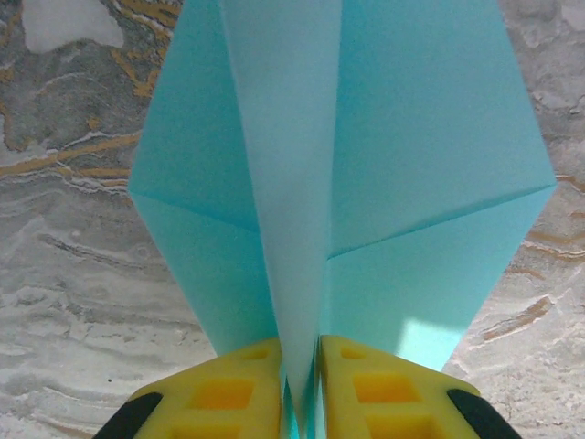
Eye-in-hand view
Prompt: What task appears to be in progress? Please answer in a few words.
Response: Gripping a folded paper object

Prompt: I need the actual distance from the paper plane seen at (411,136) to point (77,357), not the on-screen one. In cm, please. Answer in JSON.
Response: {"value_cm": 10.8}

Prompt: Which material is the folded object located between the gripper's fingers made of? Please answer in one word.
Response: Paper

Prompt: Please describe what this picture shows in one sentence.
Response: A folded light blue paper object, resembling a paper plane, lies above a grey and white marbled surface with brown veins, with its narrow end between two yellow gripper fingers.

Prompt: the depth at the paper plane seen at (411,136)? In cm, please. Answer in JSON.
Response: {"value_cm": 8.8}

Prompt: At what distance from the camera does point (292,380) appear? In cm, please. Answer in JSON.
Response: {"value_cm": 7.5}

